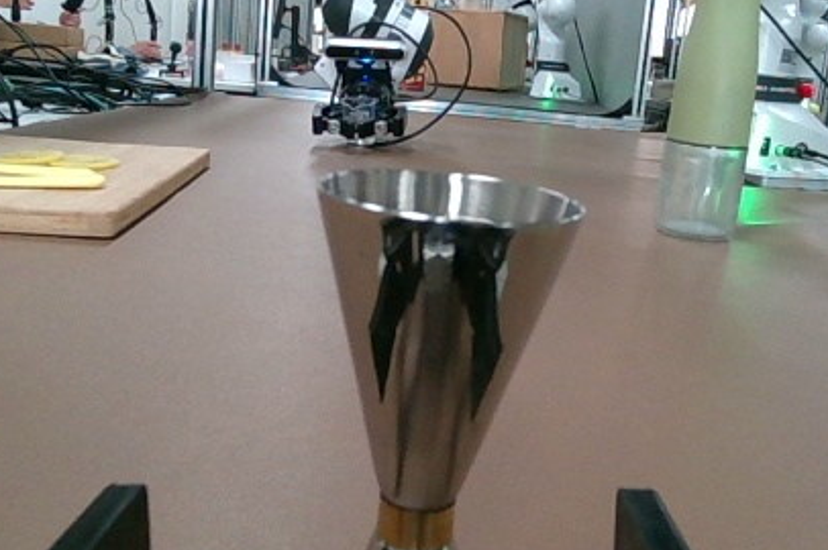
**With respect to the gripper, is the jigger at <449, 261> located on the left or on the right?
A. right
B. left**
A

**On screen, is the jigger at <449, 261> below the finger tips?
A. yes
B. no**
B

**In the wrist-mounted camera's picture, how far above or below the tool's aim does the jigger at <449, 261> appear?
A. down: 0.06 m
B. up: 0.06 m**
B

